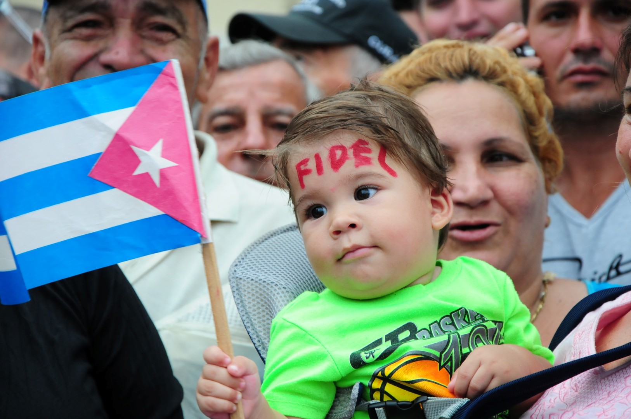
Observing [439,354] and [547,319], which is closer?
[439,354]

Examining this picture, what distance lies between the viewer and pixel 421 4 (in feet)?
17.5

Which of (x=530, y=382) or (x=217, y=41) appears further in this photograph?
(x=217, y=41)

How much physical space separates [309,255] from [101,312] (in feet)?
2.01

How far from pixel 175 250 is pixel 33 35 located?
1.42 metres

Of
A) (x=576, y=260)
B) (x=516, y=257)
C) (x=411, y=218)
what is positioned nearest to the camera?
(x=411, y=218)

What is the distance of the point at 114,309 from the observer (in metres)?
2.02

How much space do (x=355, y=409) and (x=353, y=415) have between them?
0.12 ft

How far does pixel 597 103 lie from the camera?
3.67 metres

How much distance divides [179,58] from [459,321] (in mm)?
1940

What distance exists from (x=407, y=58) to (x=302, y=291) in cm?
128

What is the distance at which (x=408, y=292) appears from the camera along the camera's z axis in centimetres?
205

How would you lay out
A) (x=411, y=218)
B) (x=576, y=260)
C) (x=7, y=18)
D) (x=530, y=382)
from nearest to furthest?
(x=530, y=382) → (x=411, y=218) → (x=576, y=260) → (x=7, y=18)

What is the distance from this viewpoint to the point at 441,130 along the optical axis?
2.78 metres

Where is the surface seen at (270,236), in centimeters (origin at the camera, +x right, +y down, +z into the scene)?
(-17, 10, 258)

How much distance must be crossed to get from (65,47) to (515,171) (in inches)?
80.3

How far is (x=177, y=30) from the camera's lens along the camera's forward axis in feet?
10.8

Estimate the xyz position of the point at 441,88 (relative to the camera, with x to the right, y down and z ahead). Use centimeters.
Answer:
(52, -50, 292)

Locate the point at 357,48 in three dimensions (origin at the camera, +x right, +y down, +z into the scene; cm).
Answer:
(30, -116, 509)

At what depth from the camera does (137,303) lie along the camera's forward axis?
2094mm

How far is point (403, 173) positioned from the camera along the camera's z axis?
2.08m

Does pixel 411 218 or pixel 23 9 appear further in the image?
pixel 23 9

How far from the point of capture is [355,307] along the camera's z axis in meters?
2.03
